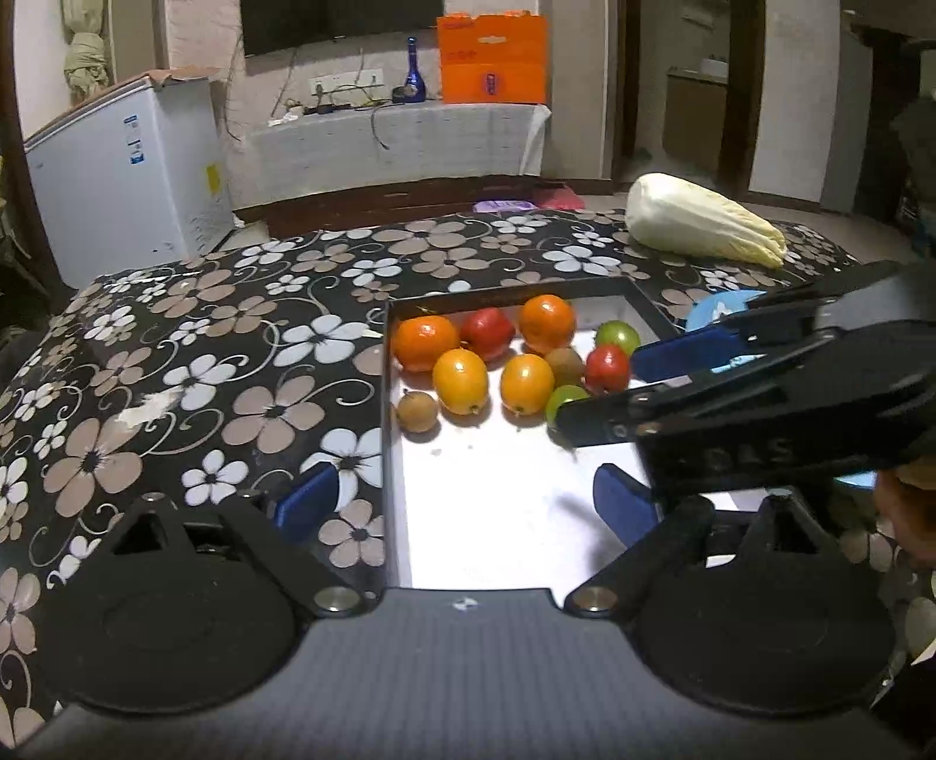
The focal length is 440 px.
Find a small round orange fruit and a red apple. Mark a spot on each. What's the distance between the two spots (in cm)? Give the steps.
Small round orange fruit: at (547, 317), depth ≈ 27.7 cm
Red apple: at (489, 334), depth ≈ 27.7 cm
Offset across the image ≈ 3.9 cm
Depth offset = 27.7 - 27.7 = 0.0 cm
Distance = √(offset across the image² + depth offset²) = √(3.9² + 0.0²) = 3.9 cm
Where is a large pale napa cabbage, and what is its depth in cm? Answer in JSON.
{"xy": [674, 214], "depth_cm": 39.8}
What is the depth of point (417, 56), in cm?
159.0
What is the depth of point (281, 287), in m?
0.405
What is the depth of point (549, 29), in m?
1.580
